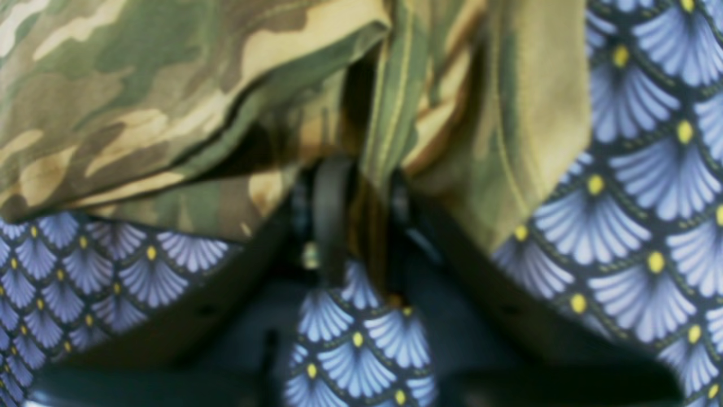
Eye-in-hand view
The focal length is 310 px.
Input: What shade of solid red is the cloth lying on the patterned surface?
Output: It isn't red; it's camouflage in greens, browns and tan.
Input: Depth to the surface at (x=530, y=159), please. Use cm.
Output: The depth is 9.2 centimetres.
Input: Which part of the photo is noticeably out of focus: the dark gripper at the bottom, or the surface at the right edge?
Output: The dark gripper at the bottom
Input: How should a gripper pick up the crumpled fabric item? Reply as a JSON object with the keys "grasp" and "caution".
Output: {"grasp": "pinch a raised fold or seam and lift slowly", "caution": "avoid catching the patterned covering underneath"}
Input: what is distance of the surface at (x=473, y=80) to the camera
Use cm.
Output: Roughly 9.4 centimetres from the viewpoint.
